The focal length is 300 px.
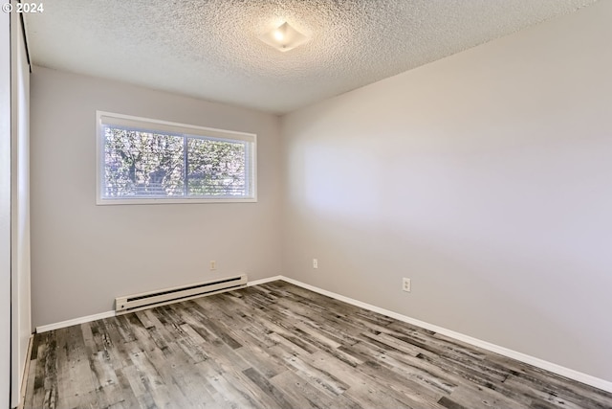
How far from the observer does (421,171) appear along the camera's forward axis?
2.81 meters

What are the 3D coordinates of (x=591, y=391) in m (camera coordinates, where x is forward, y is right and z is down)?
(1.87, 1.75, 1.15)

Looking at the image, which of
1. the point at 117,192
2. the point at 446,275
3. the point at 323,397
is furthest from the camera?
the point at 117,192

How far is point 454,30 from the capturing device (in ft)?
7.19

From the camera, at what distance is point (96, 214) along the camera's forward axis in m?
3.01

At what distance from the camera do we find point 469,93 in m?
2.47

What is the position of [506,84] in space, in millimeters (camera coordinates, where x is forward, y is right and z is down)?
(2270, 1492, -890)

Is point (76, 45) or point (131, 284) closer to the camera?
point (76, 45)

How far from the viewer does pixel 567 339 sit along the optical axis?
203cm

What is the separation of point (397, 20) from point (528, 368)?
255 cm

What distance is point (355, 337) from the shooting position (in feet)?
8.54

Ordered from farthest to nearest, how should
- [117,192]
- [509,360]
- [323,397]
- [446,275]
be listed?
[117,192] → [446,275] → [509,360] → [323,397]

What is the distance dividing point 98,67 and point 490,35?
327 cm

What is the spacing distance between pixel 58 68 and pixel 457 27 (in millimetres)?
3356

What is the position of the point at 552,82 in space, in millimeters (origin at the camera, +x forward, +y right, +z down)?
(2066, 1669, -823)

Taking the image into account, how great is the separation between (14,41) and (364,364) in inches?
117

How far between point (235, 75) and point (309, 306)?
251 cm

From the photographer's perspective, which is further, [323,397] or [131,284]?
[131,284]

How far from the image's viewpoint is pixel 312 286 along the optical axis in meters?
3.97

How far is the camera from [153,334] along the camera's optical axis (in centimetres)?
267

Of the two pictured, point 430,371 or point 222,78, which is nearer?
point 430,371

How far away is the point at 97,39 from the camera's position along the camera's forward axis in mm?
2264

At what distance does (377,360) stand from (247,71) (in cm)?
268
